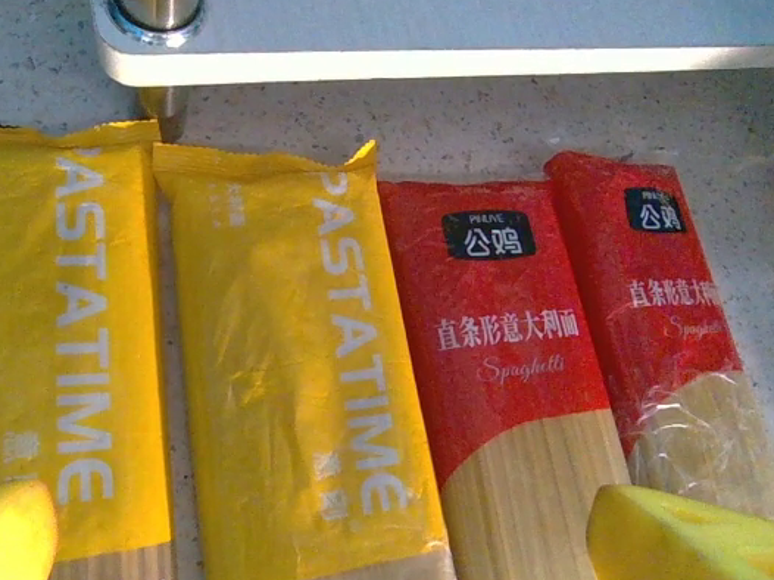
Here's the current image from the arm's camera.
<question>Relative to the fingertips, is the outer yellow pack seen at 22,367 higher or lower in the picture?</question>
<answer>Higher.</answer>
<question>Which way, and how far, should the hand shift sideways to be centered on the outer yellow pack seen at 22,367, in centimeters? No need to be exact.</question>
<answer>Left 9 cm.</answer>
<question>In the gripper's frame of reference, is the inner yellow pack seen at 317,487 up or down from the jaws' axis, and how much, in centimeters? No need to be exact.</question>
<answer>Down 7 cm.</answer>
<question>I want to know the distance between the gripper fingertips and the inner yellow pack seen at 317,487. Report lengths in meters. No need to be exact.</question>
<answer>0.10 m.</answer>
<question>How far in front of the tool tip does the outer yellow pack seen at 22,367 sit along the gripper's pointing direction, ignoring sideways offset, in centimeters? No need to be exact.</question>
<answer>8 cm.</answer>
